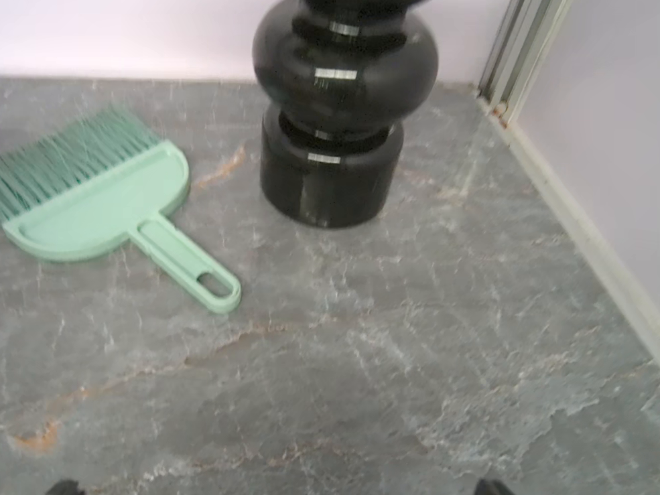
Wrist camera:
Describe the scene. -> A mint green hand brush lies on a grey, marble-patterned surface with pale veins and some orange-brown streaks. Near it stands a glossy black object with rounded, stacked sections, its top cut off by the frame. Pale walls are behind and to the right, with a light-coloured strip along the right edge of the surface.
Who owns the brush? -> I can't tell from the photo who owns it.
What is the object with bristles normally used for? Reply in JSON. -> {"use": "sweeping up dust and small debris"}
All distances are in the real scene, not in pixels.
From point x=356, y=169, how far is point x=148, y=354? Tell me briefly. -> roughly 14.9 centimeters
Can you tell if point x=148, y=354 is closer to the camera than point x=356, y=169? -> Yes.
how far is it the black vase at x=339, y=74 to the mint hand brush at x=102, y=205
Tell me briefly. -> 16.3 centimeters
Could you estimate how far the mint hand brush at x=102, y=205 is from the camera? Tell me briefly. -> Roughly 26.9 centimeters from the viewpoint.
